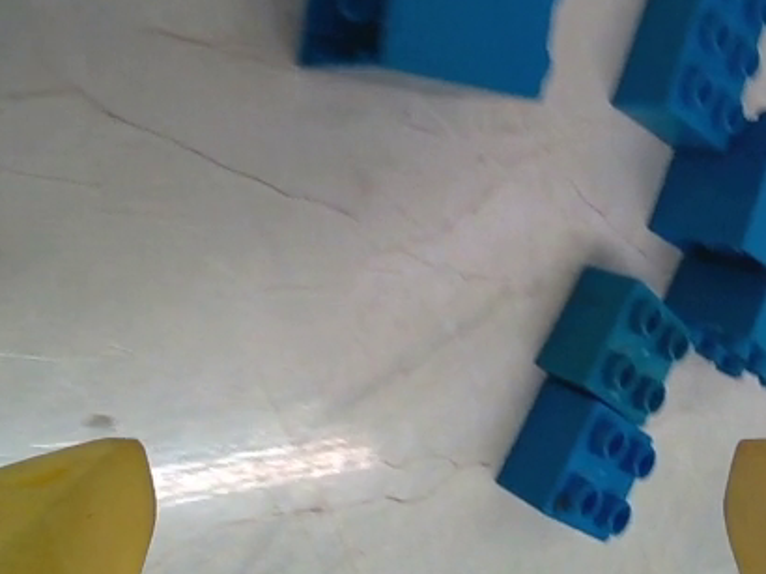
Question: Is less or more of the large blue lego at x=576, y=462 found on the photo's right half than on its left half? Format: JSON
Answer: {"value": "more"}

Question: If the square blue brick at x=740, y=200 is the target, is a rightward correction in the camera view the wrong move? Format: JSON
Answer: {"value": "no"}

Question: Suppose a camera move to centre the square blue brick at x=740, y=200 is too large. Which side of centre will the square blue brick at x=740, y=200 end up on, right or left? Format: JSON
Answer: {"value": "left"}

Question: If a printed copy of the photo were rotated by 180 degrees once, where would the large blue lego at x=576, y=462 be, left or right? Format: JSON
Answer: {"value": "left"}

